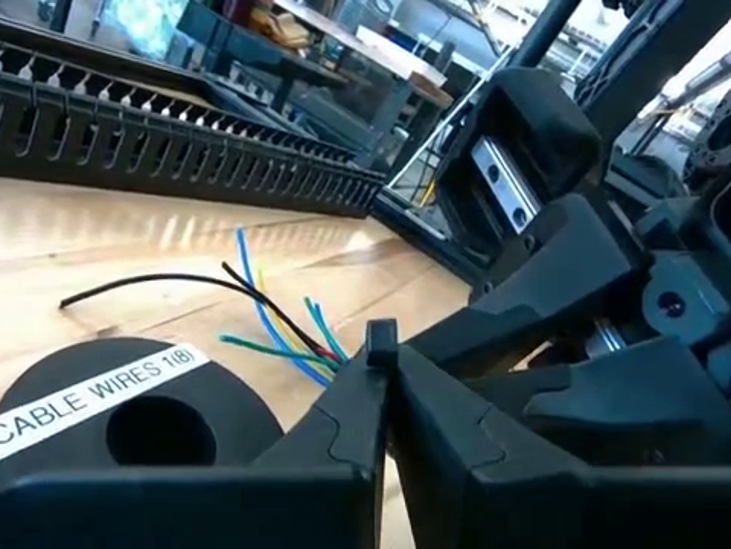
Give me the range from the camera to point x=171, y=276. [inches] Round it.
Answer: 9 inches
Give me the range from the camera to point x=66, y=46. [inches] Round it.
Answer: 16 inches
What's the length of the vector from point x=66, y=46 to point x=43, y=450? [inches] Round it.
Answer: 17 inches
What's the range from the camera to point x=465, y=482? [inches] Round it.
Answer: 2 inches
